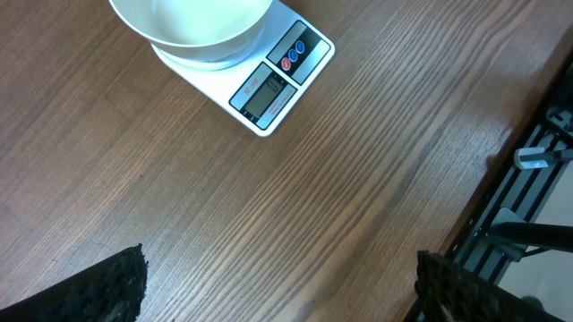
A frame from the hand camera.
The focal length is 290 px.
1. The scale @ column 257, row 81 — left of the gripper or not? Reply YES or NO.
YES
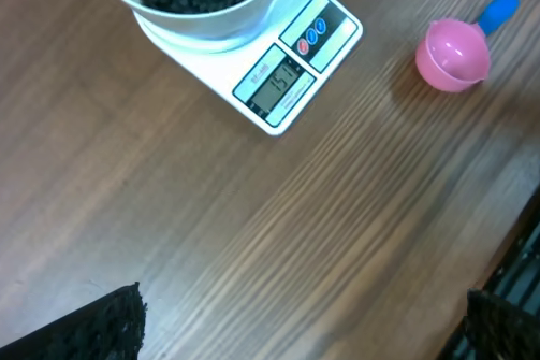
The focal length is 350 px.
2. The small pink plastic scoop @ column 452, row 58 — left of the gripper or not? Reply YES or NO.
NO
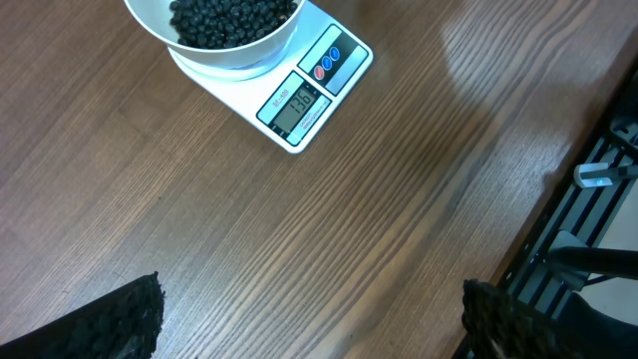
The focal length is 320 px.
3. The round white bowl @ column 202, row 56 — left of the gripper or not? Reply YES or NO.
YES
